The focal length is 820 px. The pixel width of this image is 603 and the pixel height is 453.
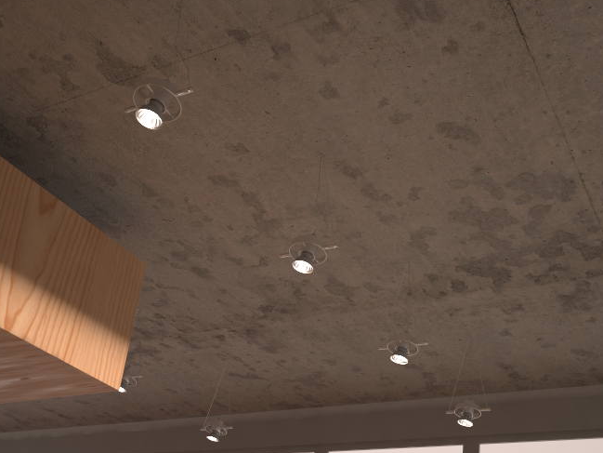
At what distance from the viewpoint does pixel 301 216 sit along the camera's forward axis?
3.42 metres

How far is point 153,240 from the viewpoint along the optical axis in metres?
3.74

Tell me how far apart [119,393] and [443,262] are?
9.72 feet

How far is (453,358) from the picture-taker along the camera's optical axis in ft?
14.7

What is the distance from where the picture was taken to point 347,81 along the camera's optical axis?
8.90 feet

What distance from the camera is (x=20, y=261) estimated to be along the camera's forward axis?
2.91 meters

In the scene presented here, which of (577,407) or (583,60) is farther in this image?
(577,407)

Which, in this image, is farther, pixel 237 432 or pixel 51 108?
pixel 237 432

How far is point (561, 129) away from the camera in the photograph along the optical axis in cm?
278

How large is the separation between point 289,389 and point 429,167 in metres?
2.53

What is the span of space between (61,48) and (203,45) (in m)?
0.47

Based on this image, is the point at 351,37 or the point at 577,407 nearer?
the point at 351,37

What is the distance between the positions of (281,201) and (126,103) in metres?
0.74

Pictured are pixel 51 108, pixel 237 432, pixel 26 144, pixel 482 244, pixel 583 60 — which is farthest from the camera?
pixel 237 432

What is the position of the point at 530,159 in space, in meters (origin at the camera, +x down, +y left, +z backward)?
(-0.23, -0.81, -2.93)

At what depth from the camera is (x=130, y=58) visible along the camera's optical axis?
2.75 metres

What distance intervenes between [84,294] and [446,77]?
155 centimetres

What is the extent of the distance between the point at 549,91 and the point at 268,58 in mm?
883

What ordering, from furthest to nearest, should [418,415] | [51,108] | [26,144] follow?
1. [418,415]
2. [26,144]
3. [51,108]

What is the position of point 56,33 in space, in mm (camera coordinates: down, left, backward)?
(-593, 767, -2694)

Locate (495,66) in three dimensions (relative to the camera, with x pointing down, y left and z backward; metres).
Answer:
(-0.48, -0.59, -2.58)

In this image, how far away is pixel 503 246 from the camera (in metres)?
3.44

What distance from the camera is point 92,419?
6240mm
